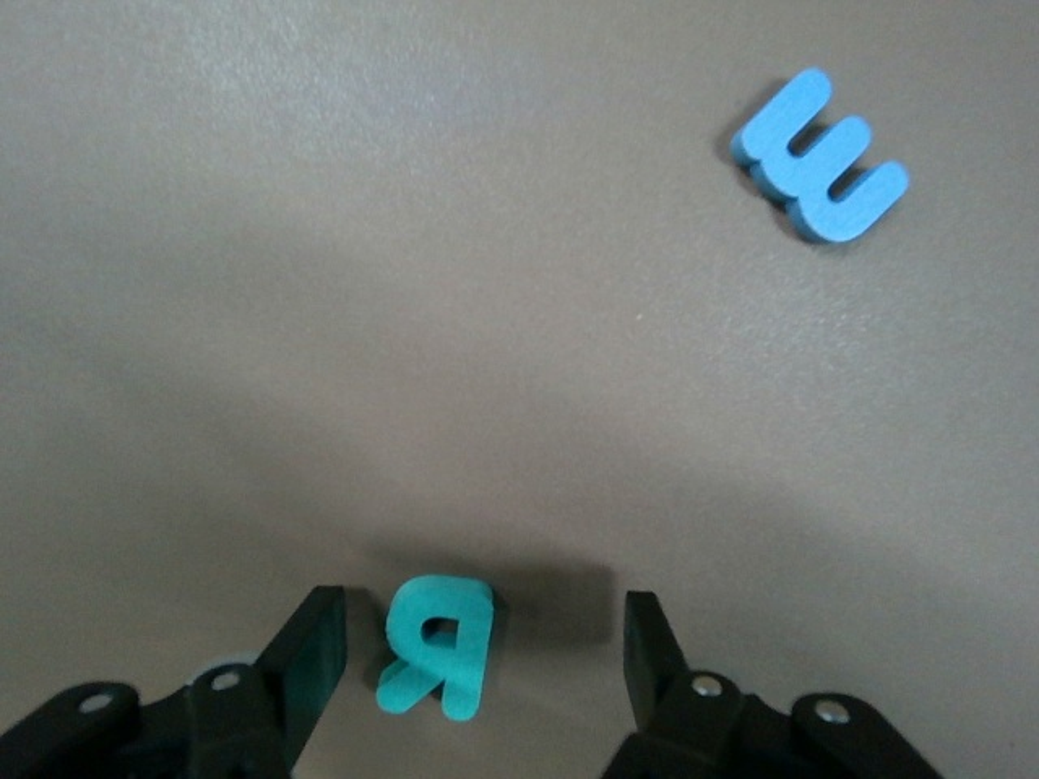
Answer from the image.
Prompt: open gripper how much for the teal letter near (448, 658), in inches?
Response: 0.9 inches

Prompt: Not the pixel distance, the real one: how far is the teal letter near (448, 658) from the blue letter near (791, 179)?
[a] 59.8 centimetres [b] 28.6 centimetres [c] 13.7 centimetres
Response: [c] 13.7 centimetres

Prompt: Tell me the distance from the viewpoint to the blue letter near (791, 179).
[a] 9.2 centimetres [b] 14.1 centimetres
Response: [b] 14.1 centimetres

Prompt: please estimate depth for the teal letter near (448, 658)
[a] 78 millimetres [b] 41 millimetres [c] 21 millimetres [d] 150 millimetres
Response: [d] 150 millimetres

